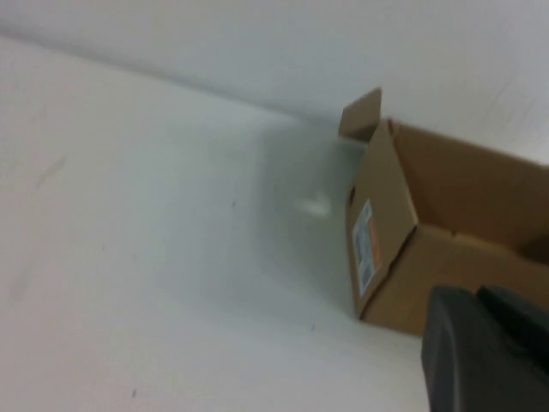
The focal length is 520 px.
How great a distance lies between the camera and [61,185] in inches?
20.50

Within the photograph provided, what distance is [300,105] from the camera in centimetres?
81.0

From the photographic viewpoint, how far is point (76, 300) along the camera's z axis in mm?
414

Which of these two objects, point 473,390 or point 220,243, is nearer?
point 473,390

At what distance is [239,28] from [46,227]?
41.5cm

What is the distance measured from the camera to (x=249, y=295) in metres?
0.471

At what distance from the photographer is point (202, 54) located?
0.766m

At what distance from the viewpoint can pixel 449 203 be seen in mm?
635

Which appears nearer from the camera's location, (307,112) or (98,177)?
(98,177)

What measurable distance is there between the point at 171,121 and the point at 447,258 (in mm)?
411

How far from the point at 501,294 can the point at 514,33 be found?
2.402ft

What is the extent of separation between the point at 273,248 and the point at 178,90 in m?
0.343

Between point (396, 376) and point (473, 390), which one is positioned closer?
point (473, 390)

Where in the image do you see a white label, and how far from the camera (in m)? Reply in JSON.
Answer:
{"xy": [366, 245], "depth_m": 0.506}

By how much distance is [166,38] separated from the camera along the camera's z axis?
0.753 meters

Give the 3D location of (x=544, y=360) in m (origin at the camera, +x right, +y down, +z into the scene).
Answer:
(0.045, 0.024, 0.087)

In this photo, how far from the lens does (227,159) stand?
650 mm

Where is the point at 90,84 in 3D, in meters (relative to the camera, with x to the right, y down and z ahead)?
(-0.241, -0.177, 0.699)
